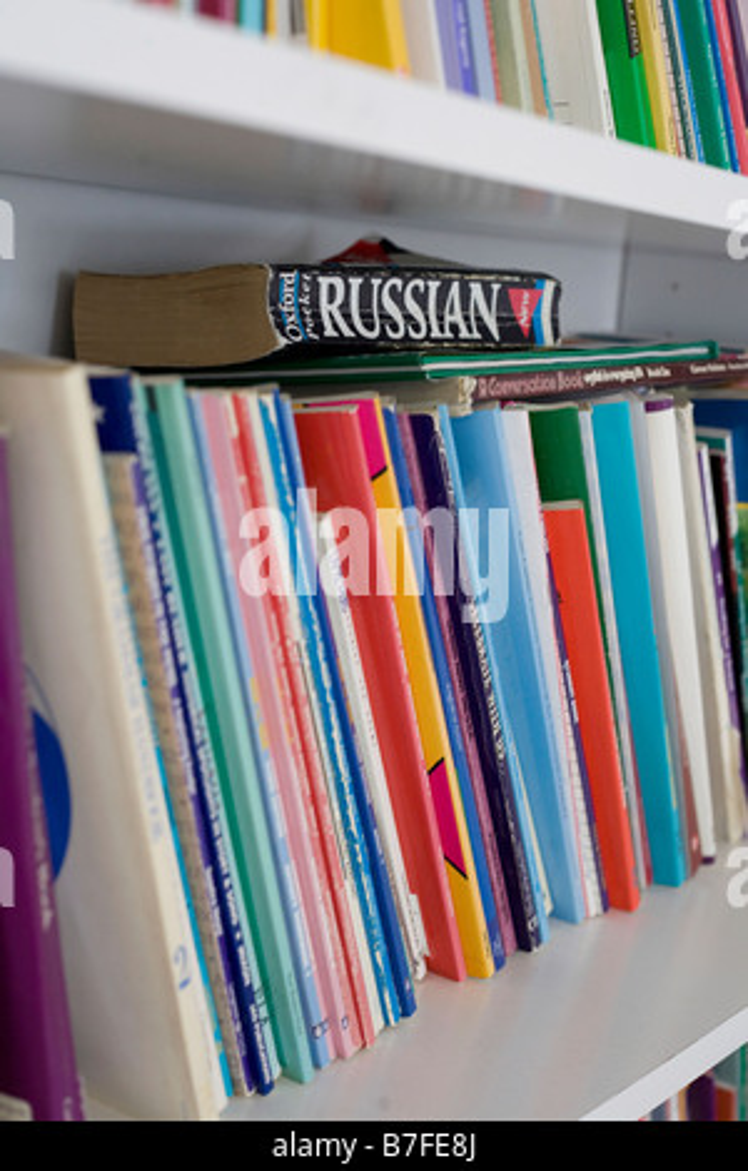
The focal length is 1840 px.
Give me the range from the camera to the green book spine at (225,716).
about 0.728 m

Find the depth of the spot at pixel (165,753).
about 0.714 m

Find the depth of the pink book spine at (290,758).
about 0.751 m

camera to the blue book cover at (165,781) distance pls
about 0.717 m

how far away is the textbook at (382,663) from the camera in this shot
about 0.810 m

